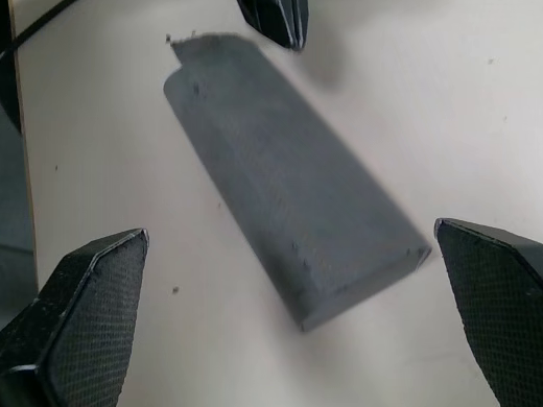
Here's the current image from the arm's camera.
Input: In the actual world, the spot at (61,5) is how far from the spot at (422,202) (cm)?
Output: It comes to 28.5 cm.
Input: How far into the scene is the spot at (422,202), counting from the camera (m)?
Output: Roughly 0.201 m from the viewpoint.
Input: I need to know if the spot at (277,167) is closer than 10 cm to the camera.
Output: No
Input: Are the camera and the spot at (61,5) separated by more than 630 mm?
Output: No
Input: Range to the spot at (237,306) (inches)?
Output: Looks like 7.0 in.
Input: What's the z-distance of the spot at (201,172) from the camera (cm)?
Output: Maybe 21.5 cm.
